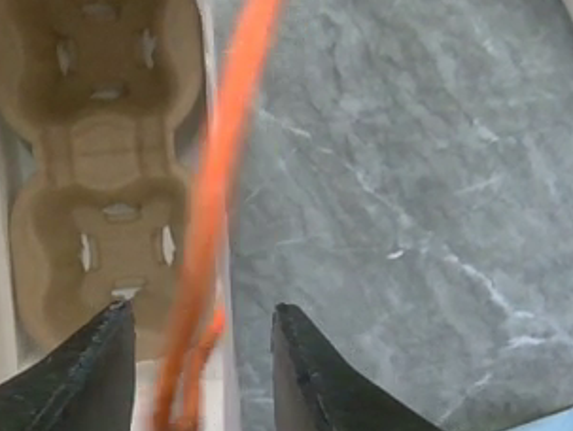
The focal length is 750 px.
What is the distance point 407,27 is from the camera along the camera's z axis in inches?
16.53

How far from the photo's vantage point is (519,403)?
443 mm

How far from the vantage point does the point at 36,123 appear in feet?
1.201

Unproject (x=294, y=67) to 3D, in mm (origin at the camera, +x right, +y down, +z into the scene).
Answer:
(3, -82, 415)

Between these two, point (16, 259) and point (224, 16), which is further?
point (224, 16)

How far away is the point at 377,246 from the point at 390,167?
45 millimetres

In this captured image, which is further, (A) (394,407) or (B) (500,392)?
(B) (500,392)

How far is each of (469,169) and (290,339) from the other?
1.071ft

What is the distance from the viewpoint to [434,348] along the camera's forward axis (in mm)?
436

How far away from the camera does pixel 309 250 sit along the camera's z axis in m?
0.424

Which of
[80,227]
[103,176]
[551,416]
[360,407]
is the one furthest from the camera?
[551,416]

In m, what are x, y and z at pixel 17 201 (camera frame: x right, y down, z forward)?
(-0.136, -0.007, 0.368)

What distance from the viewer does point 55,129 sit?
36.4cm

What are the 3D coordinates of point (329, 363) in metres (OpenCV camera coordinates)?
(0.006, 0.022, 0.111)

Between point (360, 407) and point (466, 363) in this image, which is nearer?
point (360, 407)

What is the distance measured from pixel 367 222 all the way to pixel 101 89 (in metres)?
0.164

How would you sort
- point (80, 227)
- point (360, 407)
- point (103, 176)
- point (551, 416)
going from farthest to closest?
1. point (551, 416)
2. point (80, 227)
3. point (103, 176)
4. point (360, 407)

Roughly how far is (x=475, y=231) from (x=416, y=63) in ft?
0.330

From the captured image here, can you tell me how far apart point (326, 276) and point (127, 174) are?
0.423 ft

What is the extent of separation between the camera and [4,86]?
367 mm

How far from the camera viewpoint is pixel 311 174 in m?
0.421

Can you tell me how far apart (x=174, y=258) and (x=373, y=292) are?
0.115 metres

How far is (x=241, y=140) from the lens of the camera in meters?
0.415
